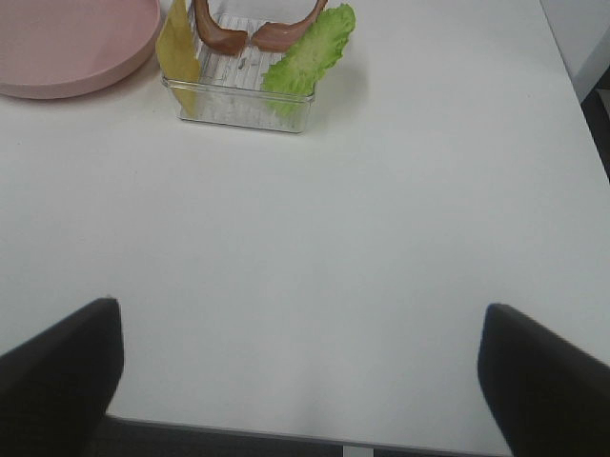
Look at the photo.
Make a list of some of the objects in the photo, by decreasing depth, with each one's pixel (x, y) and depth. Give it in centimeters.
- brown sausage: [274, 37], 51.6 cm
- brown sausage: [222, 40], 50.0 cm
- pink plate: [50, 49], 47.3 cm
- green lettuce leaf: [320, 48], 43.0 cm
- clear plastic basket: [227, 90], 40.2 cm

